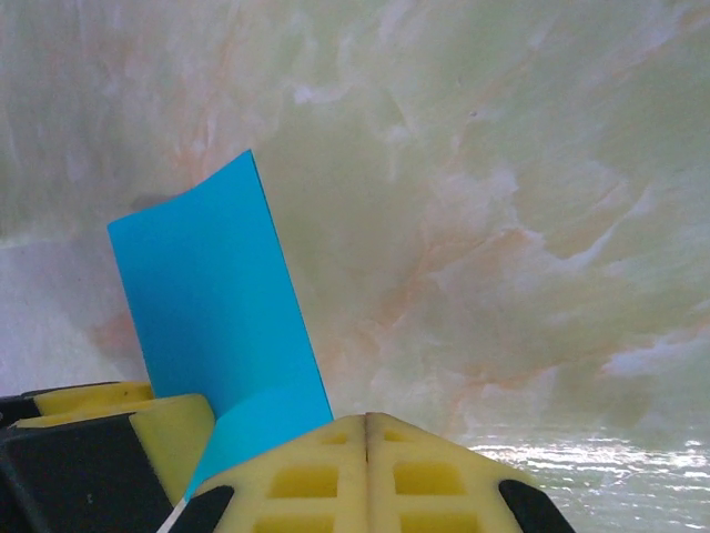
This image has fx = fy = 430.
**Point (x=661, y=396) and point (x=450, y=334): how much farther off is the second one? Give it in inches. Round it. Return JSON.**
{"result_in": 1}

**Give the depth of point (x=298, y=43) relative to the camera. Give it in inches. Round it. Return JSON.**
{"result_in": 5}

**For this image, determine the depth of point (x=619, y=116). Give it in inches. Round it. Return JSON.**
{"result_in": 3}

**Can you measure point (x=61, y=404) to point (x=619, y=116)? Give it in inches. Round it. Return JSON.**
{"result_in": 9}

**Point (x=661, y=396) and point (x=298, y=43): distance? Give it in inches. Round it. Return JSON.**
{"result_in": 5}

